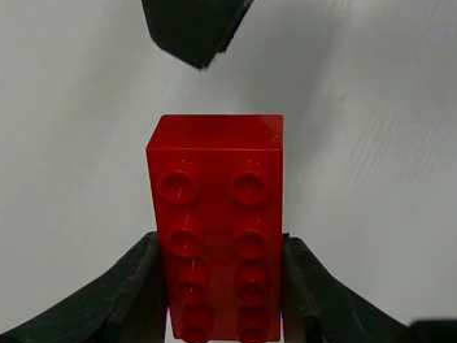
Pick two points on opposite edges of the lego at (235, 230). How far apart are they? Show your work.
Actual span ≈ 3.1 cm
Edges: (157, 230), (282, 230)
Span in the image = 282 - 157 = 125 px
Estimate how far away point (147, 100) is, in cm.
36.6
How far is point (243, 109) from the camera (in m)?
0.361
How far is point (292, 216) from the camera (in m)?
0.357
